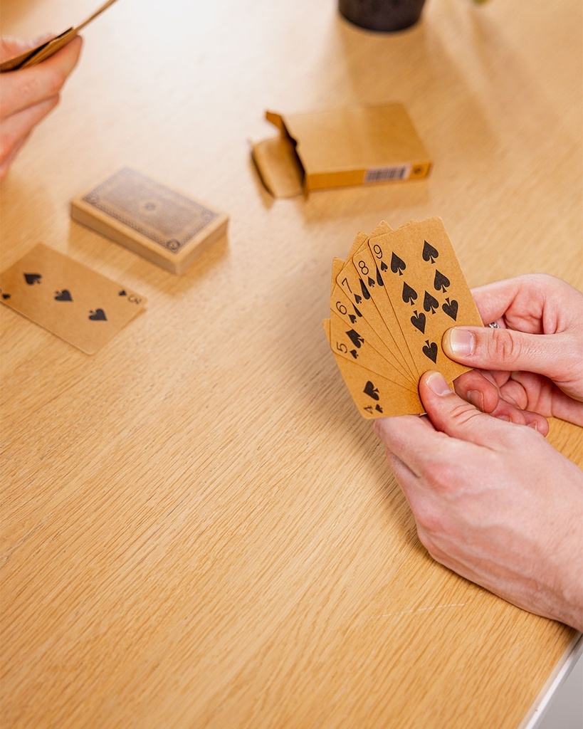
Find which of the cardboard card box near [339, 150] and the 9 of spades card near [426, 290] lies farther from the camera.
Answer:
My answer is the cardboard card box.
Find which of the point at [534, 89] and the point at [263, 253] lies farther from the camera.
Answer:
My answer is the point at [534, 89].
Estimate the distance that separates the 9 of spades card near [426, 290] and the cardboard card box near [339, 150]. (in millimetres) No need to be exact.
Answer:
My estimate is 212 mm.
